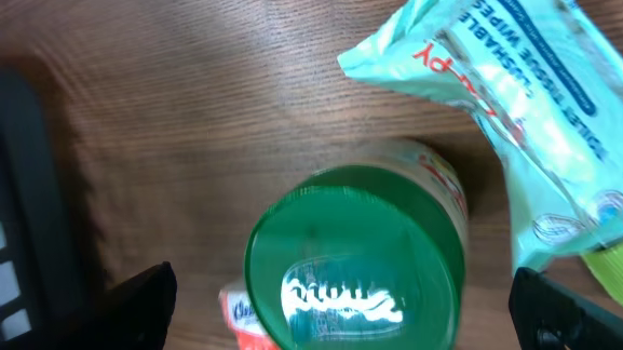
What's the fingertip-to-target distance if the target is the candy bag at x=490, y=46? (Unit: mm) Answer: 84
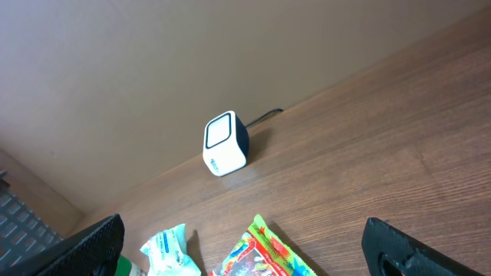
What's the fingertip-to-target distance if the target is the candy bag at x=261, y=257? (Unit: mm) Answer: 208
